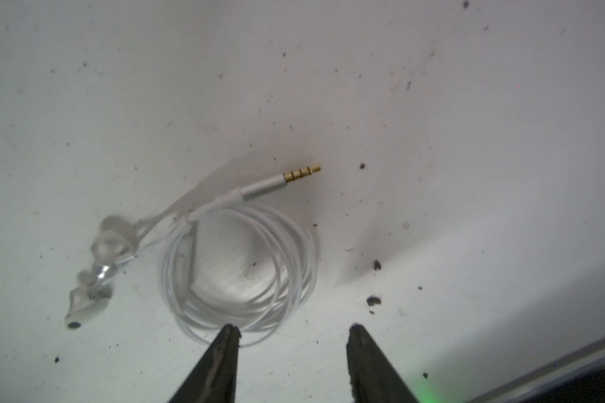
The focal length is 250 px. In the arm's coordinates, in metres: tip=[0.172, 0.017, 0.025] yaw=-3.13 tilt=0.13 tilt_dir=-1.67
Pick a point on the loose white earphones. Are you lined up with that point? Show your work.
Loose white earphones: pixel (185, 254)
Spot straight below the gripper: (289, 297)
Offset right in the image ≈ -0.046 m
Offset up in the image ≈ 0.022 m
Image right, in the arm's axes = (cos(yaw), sin(yaw)) = (cos(-3.13), sin(-3.13)) = (-1.000, -0.012)
Image up, in the arm's axes = (-sin(yaw), cos(yaw)) = (0.012, -1.000)
Move = offset right × image right + offset up × image up = -0.046 × (-1.000, -0.012) + 0.022 × (0.012, -1.000) = (0.046, -0.021) m
Goal = tip + move = (0.172, 0.017) + (0.046, -0.021) = (0.218, -0.004) m
Length of the move = √(0.046² + (-0.021)²) = 0.051 m
Lined up (within 0.02 m)? 0.051 ≥ 0.02, so no
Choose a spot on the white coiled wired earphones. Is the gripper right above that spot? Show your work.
White coiled wired earphones: pixel (239, 267)
Spot straight below the gripper: (289, 297)
Offset right in the image ≈ -0.022 m
Offset up in the image ≈ 0.015 m
Image right, in the arm's axes = (cos(yaw), sin(yaw)) = (cos(-3.13), sin(-3.13)) = (-1.000, -0.012)
Image up, in the arm's axes = (-sin(yaw), cos(yaw)) = (0.012, -1.000)
Move = offset right × image right + offset up × image up = -0.022 × (-1.000, -0.012) + 0.015 × (0.012, -1.000) = (0.022, -0.015) m
Goal = tip + move = (0.172, 0.017) + (0.022, -0.015) = (0.194, 0.002) m
Length of the move = √(0.022² + (-0.015)²) = 0.027 m
Lined up (within 0.02 m)? 0.027 ≥ 0.02, so no
